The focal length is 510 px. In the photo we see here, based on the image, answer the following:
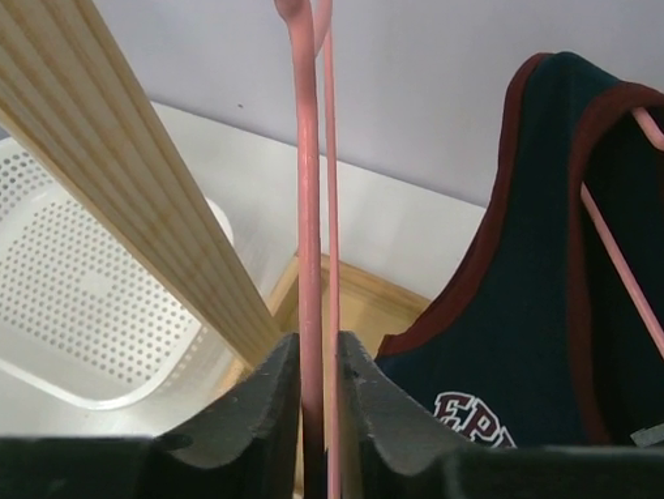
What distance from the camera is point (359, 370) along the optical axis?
10.8cm

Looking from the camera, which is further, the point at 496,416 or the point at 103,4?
the point at 103,4

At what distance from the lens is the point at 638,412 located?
20.1cm

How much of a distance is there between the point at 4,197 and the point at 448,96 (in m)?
0.544

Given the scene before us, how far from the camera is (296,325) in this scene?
0.574m

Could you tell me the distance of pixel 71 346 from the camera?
57.2 cm

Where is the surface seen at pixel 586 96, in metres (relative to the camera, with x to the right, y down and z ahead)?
(0.095, -0.057, 0.192)

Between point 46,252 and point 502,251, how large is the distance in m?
0.572

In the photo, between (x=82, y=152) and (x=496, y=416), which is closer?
(x=82, y=152)

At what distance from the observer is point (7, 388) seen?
1.841 feet

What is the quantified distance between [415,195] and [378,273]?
0.372 ft

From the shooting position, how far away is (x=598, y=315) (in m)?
0.215

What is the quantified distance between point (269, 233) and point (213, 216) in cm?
33.2

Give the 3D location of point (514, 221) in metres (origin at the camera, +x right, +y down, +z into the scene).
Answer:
(0.090, -0.014, 0.253)

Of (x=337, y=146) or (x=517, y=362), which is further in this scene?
(x=337, y=146)

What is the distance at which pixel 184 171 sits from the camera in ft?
0.822

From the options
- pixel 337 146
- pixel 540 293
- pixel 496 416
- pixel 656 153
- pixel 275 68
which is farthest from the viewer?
pixel 337 146

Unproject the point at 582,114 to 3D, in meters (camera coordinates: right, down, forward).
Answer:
(0.093, -0.050, 0.191)

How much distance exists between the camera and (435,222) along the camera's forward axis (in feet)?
2.017

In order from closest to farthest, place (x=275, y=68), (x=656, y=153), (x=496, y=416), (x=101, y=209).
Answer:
(x=656, y=153)
(x=101, y=209)
(x=496, y=416)
(x=275, y=68)

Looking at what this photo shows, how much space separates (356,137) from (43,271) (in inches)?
16.27

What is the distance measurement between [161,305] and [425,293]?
30.4 cm

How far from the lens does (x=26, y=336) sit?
582 mm
